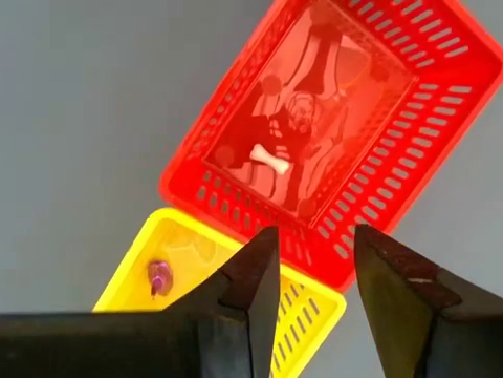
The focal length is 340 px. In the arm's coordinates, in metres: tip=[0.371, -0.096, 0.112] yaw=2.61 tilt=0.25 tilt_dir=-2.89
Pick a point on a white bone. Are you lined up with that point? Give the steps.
White bone: pixel (267, 159)
Going straight down, the gripper lands at: (267, 185)
Error right in the image ≈ -0.001 m
Error up in the image ≈ 0.017 m
Image right, in the arm's axes = (cos(yaw), sin(yaw)) = (cos(2.61), sin(2.61)) = (-0.862, 0.507)
Image up, in the arm's axes = (-sin(yaw), cos(yaw)) = (-0.507, -0.862)
Move = error right × image right + error up × image up = -0.001 × (-0.862, 0.507) + 0.017 × (-0.507, -0.862) = (-0.008, -0.015) m
Goal = tip + move = (0.371, -0.096) + (-0.008, -0.015) = (0.363, -0.111) m
Length of the move = √((-0.008)² + (-0.015)²) = 0.017 m
Lined up (within 0.02 m)? 0.017 < 0.02, so yes
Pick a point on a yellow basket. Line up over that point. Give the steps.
Yellow basket: pixel (186, 268)
Going straight down, the gripper lands at: (267, 185)
Error right in the image ≈ -0.054 m
Error up in the image ≈ -0.054 m
Image right, in the arm's axes = (cos(yaw), sin(yaw)) = (cos(2.61), sin(2.61)) = (-0.862, 0.507)
Image up, in the arm's axes = (-sin(yaw), cos(yaw)) = (-0.507, -0.862)
Move = error right × image right + error up × image up = -0.054 × (-0.862, 0.507) + (-0.054) × (-0.507, -0.862) = (0.074, 0.019) m
Goal = tip + move = (0.371, -0.096) + (0.074, 0.019) = (0.445, -0.077) m
Length of the move = √(0.074² + 0.019²) = 0.076 m
Lined up before moving (within 0.02 m)? 0.076 ≥ 0.02, so no
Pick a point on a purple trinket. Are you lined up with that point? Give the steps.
Purple trinket: pixel (159, 277)
Going straight down, the gripper lands at: (267, 185)
Error right in the image ≈ -0.070 m
Error up in the image ≈ -0.057 m
Image right, in the arm's axes = (cos(yaw), sin(yaw)) = (cos(2.61), sin(2.61)) = (-0.862, 0.507)
Image up, in the arm's axes = (-sin(yaw), cos(yaw)) = (-0.507, -0.862)
Move = error right × image right + error up × image up = -0.070 × (-0.862, 0.507) + (-0.057) × (-0.507, -0.862) = (0.089, 0.014) m
Goal = tip + move = (0.371, -0.096) + (0.089, 0.014) = (0.460, -0.082) m
Length of the move = √(0.089² + 0.014²) = 0.090 m
Lined up (within 0.02 m)? 0.090 ≥ 0.02, so no
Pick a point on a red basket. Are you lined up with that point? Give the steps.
Red basket: pixel (336, 137)
Going straight down, the gripper lands at: (267, 185)
Error right in the image ≈ 0.045 m
Error up in the image ≈ 0.031 m
Image right, in the arm's axes = (cos(yaw), sin(yaw)) = (cos(2.61), sin(2.61)) = (-0.862, 0.507)
Image up, in the arm's axes = (-sin(yaw), cos(yaw)) = (-0.507, -0.862)
Move = error right × image right + error up × image up = 0.045 × (-0.862, 0.507) + 0.031 × (-0.507, -0.862) = (-0.055, -0.004) m
Goal = tip + move = (0.371, -0.096) + (-0.055, -0.004) = (0.316, -0.100) m
Length of the move = √((-0.055)² + (-0.004)²) = 0.055 m
Lined up (within 0.02 m)? 0.055 ≥ 0.02, so no
